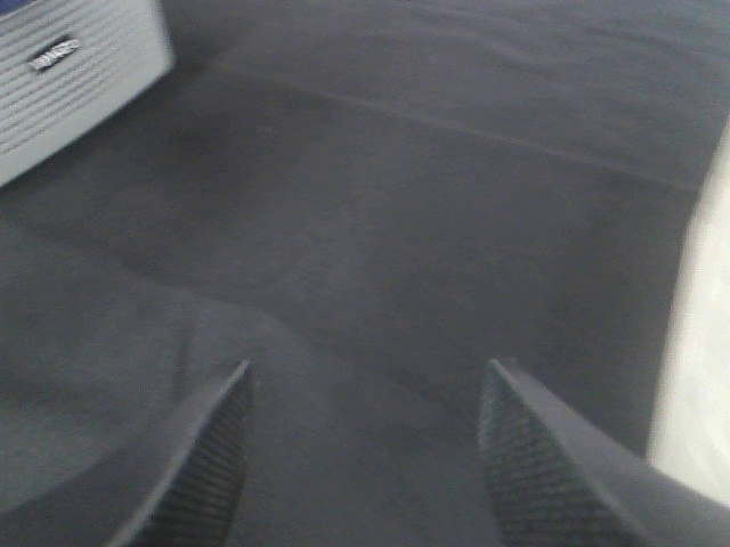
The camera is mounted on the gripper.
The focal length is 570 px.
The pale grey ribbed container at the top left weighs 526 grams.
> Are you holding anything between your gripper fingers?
No, nothing.
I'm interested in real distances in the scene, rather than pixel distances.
> How far is the spot at (116, 38) away from the spot at (5, 29)?
119 millimetres
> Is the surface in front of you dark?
Yes, it is.
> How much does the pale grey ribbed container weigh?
526 grams
> What distance separates the spot at (277, 71) from the camera?
652 millimetres
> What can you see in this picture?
My two gripper fingers are over a dark, creased cloth-like surface, with a ribbed pale grey container at the top left and a blurry cream-coloured object along the right edge.
> How much is the distance from the grey basket at (69, 80) to the spot at (361, 408)?
396 millimetres
> Which of the two, the grey basket at (69, 80) or the spot at (537, 304), is further from the camera?
The grey basket at (69, 80)
